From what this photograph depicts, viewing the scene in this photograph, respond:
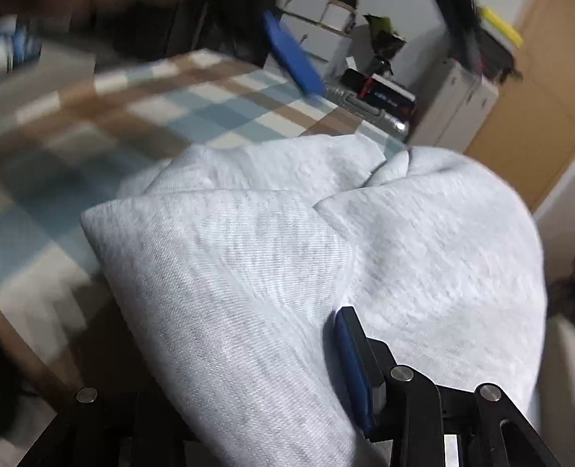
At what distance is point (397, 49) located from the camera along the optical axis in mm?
1358

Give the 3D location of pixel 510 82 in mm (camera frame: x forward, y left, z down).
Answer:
(1317, -1367, -928)

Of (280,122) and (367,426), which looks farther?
(280,122)

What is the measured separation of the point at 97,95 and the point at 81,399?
1.160 ft

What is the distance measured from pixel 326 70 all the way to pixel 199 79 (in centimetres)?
113.5

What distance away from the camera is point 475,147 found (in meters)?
1.632

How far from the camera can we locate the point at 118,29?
1.407 m

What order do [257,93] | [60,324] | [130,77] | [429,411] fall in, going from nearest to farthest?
[429,411] < [60,324] < [130,77] < [257,93]

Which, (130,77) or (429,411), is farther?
(130,77)

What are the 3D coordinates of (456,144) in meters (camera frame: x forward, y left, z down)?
(1.277, -0.828, -0.436)

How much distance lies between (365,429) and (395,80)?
1.936 metres

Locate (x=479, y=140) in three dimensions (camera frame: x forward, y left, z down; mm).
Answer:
(1601, -1229, -596)

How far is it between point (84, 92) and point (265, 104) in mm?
268

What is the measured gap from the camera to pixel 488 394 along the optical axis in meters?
0.062

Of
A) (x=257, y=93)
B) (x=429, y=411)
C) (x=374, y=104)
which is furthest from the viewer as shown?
(x=374, y=104)

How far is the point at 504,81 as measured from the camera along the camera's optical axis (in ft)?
4.373

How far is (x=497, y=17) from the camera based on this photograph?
2.942 feet

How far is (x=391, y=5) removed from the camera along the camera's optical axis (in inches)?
51.92

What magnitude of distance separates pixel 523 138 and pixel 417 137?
92.1cm

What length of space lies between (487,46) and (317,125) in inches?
51.27

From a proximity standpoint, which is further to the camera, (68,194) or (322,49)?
(322,49)

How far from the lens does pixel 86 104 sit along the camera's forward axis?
26.5cm

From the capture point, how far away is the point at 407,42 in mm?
1434
